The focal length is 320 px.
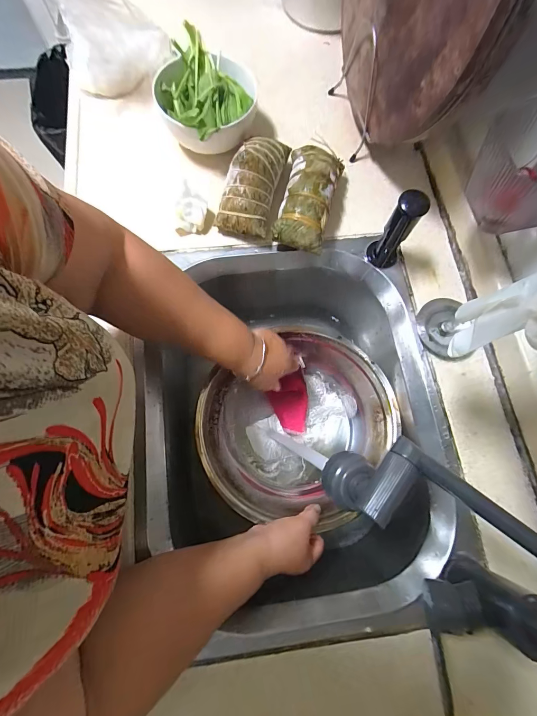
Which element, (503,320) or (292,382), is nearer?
(503,320)

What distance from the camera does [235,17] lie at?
0.801 metres

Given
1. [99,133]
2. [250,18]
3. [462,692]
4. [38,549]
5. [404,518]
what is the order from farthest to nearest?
[250,18] → [99,133] → [404,518] → [462,692] → [38,549]

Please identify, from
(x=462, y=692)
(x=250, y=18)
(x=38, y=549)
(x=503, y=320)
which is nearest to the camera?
(x=38, y=549)

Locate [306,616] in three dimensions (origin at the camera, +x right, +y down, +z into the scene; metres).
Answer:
(0.043, 0.292, 0.363)

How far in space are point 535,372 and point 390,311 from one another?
0.193 meters

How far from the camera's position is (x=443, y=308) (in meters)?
0.461

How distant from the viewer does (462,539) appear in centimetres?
39.1

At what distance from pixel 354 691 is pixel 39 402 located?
1.406 ft

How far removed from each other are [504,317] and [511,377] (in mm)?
262

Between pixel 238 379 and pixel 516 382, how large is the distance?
406 millimetres

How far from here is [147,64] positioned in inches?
22.19

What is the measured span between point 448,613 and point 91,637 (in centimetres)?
32.7

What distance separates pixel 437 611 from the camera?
316mm

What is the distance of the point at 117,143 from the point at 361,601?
90.8 centimetres

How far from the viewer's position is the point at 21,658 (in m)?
0.157

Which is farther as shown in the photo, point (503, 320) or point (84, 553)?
point (503, 320)

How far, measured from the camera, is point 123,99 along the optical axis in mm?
584

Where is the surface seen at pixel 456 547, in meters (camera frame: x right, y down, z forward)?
(0.228, 0.229, 0.388)

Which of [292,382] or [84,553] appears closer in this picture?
[84,553]

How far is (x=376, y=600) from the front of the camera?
14.75 inches

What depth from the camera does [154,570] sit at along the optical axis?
12.84 inches

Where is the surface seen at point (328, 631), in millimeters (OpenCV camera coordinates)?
(66, 302, 355)
